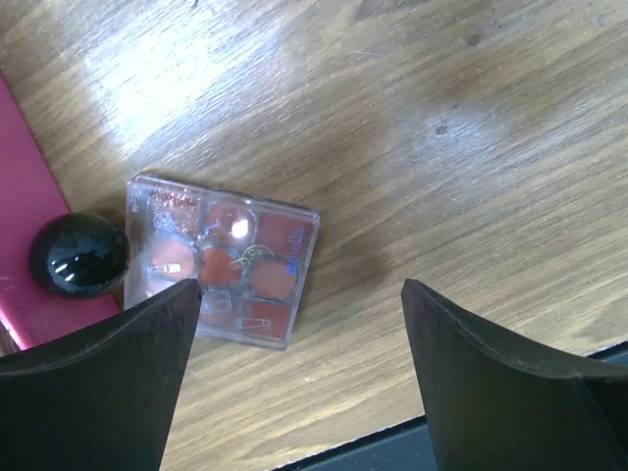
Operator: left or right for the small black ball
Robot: Left.
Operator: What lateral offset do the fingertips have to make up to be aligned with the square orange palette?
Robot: 21 mm left.
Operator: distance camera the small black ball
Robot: Approximately 122 mm.
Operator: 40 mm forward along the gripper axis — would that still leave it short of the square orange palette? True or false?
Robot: False.
